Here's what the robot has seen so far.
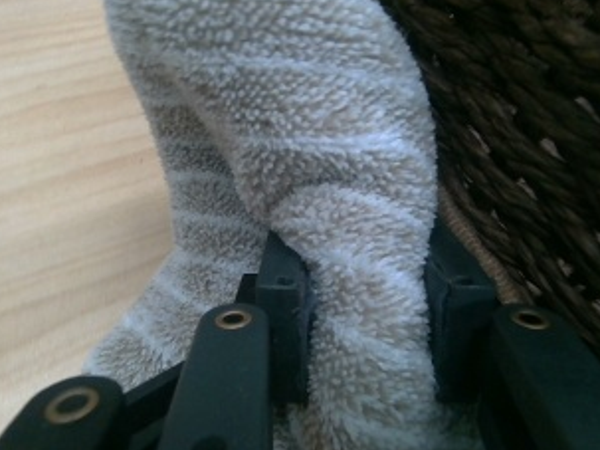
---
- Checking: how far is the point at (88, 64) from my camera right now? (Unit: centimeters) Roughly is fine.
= 18
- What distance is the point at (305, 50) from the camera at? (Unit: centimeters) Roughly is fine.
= 9
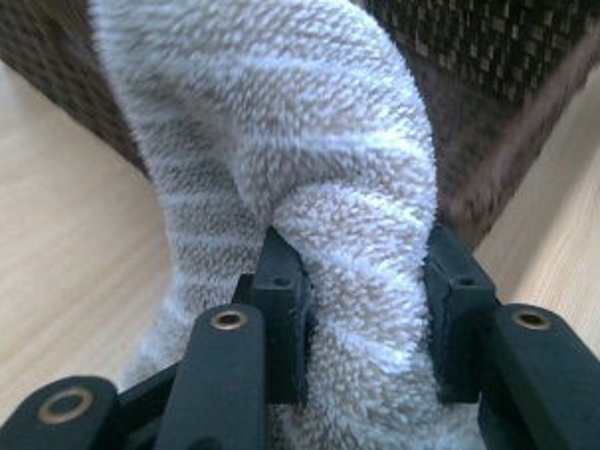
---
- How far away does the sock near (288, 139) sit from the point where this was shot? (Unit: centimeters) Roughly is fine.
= 9
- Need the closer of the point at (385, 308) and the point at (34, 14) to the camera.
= point at (385, 308)
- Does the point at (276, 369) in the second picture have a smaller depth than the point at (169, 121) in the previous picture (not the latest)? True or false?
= True.
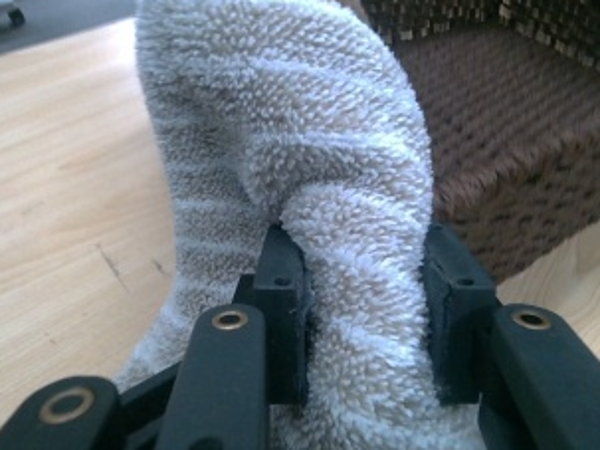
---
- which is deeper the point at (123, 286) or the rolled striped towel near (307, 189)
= point at (123, 286)
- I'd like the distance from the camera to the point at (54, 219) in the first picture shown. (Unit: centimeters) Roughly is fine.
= 15
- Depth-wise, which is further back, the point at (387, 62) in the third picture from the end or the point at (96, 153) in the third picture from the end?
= point at (96, 153) in the third picture from the end
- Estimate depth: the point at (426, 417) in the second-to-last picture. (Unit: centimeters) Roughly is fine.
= 8
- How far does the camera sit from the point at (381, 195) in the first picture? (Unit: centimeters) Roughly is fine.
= 9
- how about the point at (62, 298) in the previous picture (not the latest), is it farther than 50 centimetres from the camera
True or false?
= False.
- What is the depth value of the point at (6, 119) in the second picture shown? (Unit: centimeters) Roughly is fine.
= 30
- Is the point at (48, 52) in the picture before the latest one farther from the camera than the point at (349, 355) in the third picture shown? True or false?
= True.
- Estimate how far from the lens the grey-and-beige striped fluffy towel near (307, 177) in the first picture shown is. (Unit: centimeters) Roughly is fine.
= 9
